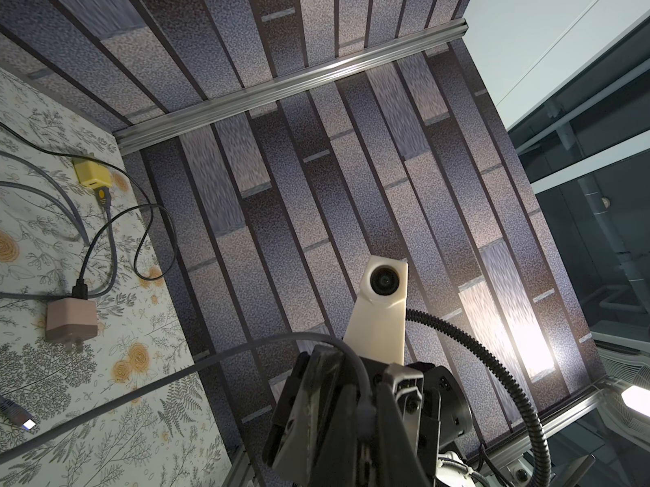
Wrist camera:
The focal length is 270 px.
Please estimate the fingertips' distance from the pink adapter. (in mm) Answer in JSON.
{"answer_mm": 418}
